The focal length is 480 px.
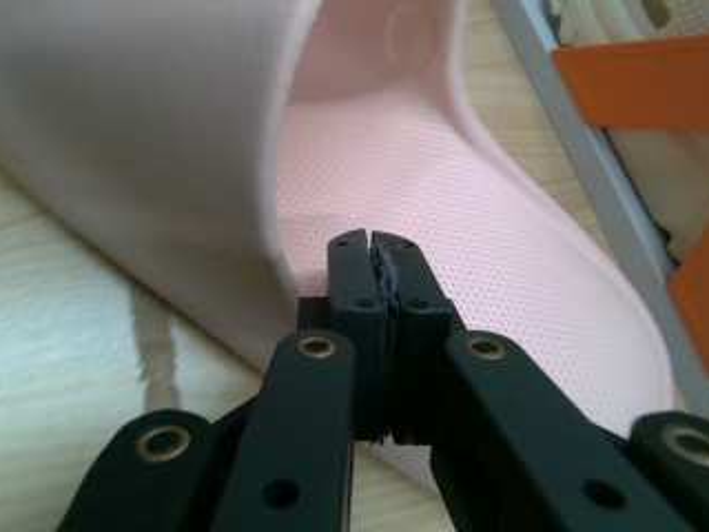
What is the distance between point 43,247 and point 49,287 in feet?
0.04

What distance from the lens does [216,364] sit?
4.82 inches

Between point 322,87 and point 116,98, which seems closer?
point 116,98

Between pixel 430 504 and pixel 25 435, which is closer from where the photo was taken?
pixel 25 435

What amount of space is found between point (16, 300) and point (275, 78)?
0.271ft

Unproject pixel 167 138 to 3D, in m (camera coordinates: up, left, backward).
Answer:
(0.025, 0.037, -0.091)

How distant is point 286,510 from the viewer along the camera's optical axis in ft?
0.15

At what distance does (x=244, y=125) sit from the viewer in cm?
8.7

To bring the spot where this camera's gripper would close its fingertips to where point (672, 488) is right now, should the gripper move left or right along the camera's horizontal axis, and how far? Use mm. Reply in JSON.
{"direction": "right", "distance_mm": 33}

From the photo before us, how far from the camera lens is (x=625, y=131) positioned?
199 millimetres

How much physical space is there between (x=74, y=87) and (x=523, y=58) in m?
0.20

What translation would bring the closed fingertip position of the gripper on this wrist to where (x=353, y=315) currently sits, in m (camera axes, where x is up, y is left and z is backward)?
(-0.006, 0.002, 0.032)

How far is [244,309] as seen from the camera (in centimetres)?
10.8

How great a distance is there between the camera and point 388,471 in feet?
0.43

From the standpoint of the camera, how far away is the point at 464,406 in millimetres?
69

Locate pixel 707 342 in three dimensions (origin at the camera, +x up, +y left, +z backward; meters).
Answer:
(-0.027, -0.126, -0.180)

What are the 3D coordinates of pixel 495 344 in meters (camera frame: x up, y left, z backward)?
(-0.012, -0.022, -0.078)

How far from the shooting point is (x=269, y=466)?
0.05 meters

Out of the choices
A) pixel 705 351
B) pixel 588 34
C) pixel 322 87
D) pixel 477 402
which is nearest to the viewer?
pixel 477 402

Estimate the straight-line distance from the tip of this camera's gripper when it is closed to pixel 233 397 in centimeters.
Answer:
4.7

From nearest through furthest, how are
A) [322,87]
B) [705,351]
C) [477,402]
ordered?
1. [477,402]
2. [322,87]
3. [705,351]

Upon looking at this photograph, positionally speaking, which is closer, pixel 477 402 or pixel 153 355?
pixel 477 402

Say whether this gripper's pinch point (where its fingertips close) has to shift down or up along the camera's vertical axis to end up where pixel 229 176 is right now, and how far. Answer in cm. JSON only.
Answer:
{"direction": "up", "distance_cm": 2.0}

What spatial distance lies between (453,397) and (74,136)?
0.298ft

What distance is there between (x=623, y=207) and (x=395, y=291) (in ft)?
0.48

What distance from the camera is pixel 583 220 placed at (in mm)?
203
